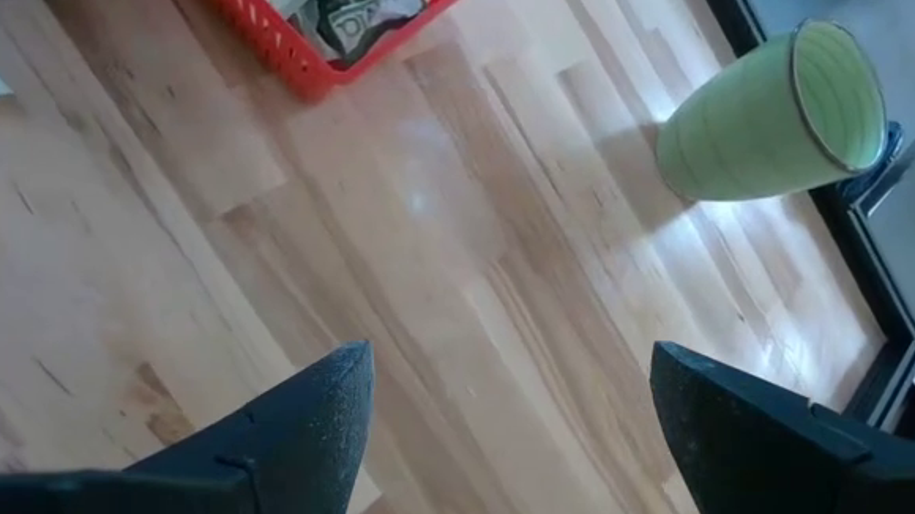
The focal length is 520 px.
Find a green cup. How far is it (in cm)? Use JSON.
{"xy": [775, 131], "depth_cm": 26.4}
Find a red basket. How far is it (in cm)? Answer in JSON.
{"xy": [289, 52], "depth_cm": 20.9}
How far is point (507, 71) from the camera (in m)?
0.31
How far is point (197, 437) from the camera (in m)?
0.07
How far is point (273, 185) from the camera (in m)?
0.23
